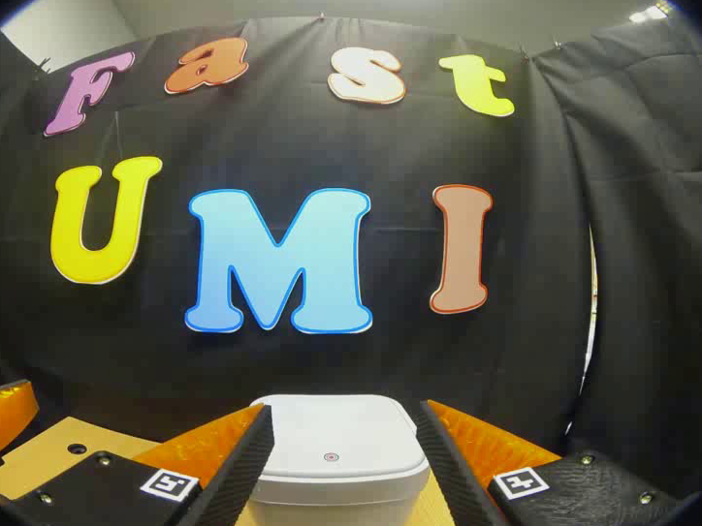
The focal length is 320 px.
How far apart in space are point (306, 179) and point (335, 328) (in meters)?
0.319

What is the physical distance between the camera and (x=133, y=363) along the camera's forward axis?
19.17 inches

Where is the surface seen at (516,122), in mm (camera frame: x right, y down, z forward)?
(431, -420, 646)

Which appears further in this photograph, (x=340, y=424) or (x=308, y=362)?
(x=308, y=362)

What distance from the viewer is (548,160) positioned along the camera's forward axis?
2.024 ft

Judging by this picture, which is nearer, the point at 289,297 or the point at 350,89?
the point at 289,297

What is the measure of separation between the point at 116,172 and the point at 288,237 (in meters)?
0.413

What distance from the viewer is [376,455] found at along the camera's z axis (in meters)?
0.234

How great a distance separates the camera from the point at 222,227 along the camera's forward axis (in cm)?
52.4

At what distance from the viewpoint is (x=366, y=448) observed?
0.247 metres

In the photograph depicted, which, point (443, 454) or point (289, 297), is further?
point (289, 297)

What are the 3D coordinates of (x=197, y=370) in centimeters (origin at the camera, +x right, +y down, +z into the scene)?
(-30.0, 23.5, 51.6)

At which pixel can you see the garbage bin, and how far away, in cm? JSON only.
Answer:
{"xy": [339, 479], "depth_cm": 20.2}

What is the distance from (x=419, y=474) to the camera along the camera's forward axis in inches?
8.28

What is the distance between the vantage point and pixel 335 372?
1.824 ft

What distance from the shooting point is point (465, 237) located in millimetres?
602

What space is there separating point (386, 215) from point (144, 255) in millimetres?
476

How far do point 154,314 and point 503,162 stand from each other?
2.765ft
